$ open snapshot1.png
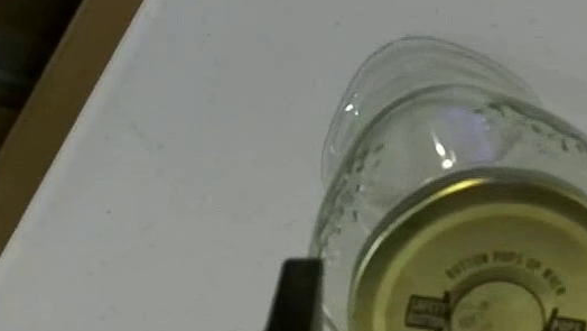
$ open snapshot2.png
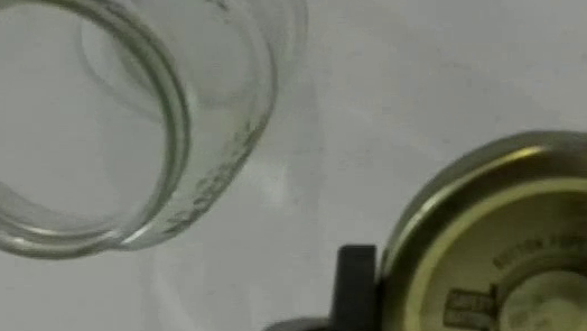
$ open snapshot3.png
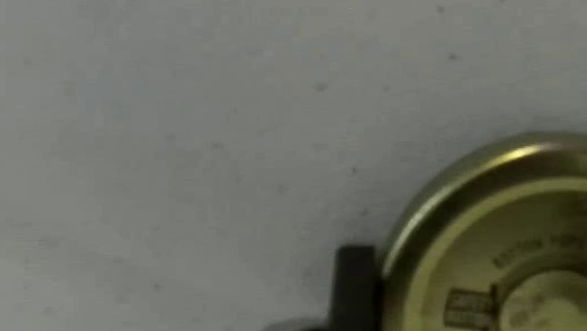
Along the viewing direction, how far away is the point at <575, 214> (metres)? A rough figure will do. It's 0.14 metres away.
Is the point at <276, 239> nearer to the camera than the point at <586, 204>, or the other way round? The point at <586, 204> is closer.
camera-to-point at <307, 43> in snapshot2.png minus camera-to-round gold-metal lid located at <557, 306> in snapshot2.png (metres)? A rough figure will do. By about 0.21 metres.
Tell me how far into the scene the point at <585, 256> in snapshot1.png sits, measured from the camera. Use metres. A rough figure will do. 0.16 metres from the camera.
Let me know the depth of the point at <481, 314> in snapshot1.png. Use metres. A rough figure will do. About 0.17 metres from the camera.
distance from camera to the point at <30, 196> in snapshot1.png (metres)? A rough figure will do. 0.40 metres, roughly.
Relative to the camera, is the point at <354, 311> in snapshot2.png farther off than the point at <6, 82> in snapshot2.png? nope
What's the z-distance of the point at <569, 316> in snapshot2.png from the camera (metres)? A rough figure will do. It's 0.14 metres away.
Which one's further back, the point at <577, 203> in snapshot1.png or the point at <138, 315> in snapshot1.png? My answer is the point at <138, 315> in snapshot1.png.
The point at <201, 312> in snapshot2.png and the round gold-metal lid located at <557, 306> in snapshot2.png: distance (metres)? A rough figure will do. roughly 0.28 metres
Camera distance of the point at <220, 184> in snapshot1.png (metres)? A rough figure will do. 0.36 metres.
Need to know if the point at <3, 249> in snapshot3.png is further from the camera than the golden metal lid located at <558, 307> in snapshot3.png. yep
